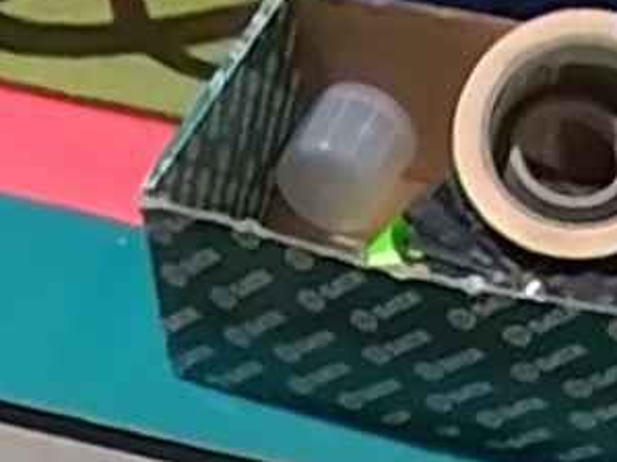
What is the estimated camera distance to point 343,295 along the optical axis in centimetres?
50.6

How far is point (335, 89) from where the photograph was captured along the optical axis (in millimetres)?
656

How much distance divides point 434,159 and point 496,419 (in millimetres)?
170

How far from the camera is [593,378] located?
0.498 m

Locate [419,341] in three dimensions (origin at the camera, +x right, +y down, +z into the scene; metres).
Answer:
(0.042, 0.042, 0.514)

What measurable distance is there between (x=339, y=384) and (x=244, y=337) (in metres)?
0.043

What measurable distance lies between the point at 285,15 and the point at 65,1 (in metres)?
0.205

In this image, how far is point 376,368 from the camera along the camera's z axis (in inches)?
21.21

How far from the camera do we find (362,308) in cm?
50.8

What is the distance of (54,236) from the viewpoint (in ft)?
2.178

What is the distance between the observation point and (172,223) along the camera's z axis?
0.518 metres

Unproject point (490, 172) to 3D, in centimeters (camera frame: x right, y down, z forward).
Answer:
(7.7, -2.5, 57.7)

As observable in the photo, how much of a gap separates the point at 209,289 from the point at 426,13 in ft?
0.569

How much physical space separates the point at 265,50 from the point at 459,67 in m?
0.087

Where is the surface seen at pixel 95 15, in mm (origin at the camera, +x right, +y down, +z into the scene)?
(-114, -118, 788)

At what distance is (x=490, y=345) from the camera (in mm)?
502

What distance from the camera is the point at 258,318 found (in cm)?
53.9
